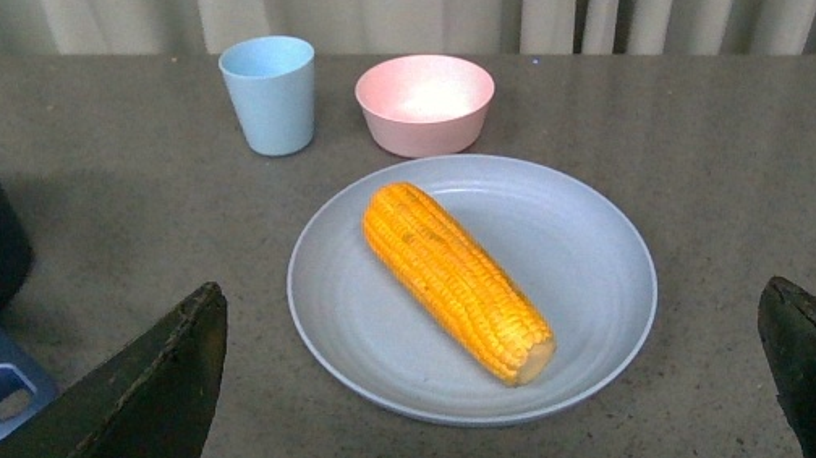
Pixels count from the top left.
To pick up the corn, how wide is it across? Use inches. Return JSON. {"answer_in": 1.8}
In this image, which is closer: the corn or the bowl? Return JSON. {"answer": "corn"}
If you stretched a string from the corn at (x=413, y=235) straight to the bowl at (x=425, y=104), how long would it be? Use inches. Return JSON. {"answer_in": 9.0}
